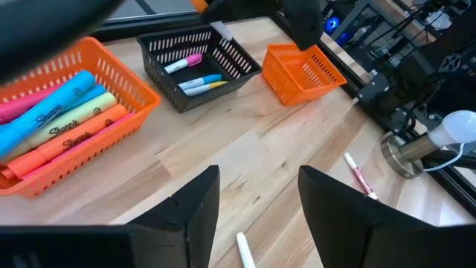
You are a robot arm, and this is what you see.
Operator: Which side of the pink marker at <192, 59> is the orange-capped marker at <33, 159> on, right or left? Answer in JSON.
Robot: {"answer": "left"}
Operator: Once the picture is given a quarter turn to the right, is the orange-capped marker at <33, 159> positioned lower or higher than the pink marker at <192, 59>? Answer in JSON.
Robot: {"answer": "higher"}
Operator: Moving the blue marker at <35, 118> away from the photo's centre by pulling: which side is the puller on, right or left? Answer in JSON.
Robot: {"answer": "left"}
Operator: Which would a lidar pulse from the camera bounce back from later: the orange-capped marker at <33, 159> or the pink marker at <192, 59>? Answer in JSON.
Robot: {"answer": "the pink marker"}
Operator: Would the blue marker at <35, 118> get closer to the centre if the camera's view shifted left? Answer in JSON.
Robot: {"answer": "yes"}
Operator: Does the pink marker at <192, 59> miss out on being the less distant of it and the orange-capped marker at <33, 159> from the lens? Answer in JSON.
Robot: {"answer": "yes"}
